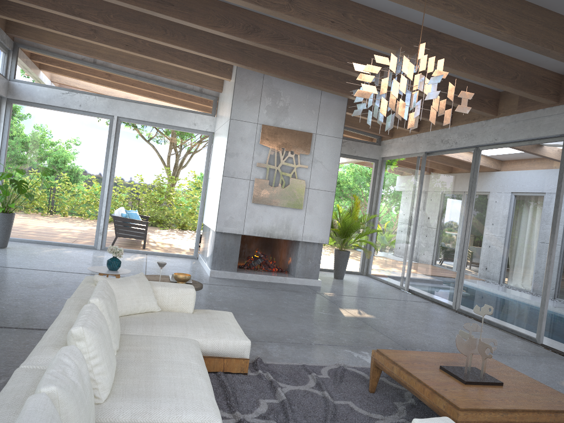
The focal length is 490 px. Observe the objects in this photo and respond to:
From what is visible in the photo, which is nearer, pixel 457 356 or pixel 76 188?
pixel 457 356

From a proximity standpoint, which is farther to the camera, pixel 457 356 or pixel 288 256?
pixel 288 256

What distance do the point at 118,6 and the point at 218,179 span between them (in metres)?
3.14

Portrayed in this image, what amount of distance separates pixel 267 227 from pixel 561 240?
7280mm

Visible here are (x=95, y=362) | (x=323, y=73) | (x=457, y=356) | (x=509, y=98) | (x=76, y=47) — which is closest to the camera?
(x=95, y=362)

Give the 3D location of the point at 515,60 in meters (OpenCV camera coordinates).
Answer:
(2.94, -1.89, 6.14)

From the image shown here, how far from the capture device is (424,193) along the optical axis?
9.49m

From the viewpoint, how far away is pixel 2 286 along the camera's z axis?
5.69 metres

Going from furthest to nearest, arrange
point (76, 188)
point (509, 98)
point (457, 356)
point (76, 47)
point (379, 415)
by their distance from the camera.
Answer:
point (76, 188)
point (76, 47)
point (509, 98)
point (457, 356)
point (379, 415)

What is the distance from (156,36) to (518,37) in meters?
4.93

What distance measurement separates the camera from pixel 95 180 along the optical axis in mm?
9709

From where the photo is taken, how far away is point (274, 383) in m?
3.65

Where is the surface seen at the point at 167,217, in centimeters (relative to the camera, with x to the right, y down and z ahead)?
(-238, 12, 1011)

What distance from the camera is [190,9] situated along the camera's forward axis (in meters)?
6.22

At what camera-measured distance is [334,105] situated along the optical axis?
8.66 m

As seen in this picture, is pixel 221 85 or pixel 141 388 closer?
pixel 141 388

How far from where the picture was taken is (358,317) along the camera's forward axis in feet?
21.5

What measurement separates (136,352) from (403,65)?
2.43 metres

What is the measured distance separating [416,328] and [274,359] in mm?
2737

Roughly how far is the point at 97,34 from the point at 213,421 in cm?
740

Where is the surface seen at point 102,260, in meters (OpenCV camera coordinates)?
(-3.10, 0.85, 8.43)

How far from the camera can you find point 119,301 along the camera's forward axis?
389 cm

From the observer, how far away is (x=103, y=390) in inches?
93.0
